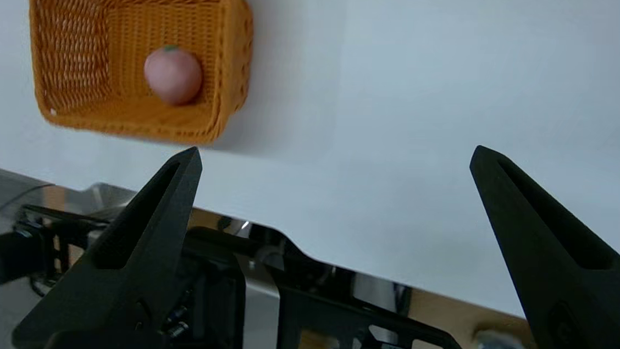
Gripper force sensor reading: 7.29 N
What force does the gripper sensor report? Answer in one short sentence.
The gripper force sensor reports 7.29 N.

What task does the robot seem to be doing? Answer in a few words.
Moving a toy fruit

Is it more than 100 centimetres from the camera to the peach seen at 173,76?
no

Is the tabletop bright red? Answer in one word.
No

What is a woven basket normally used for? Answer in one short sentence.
It is used for holding or carrying things.

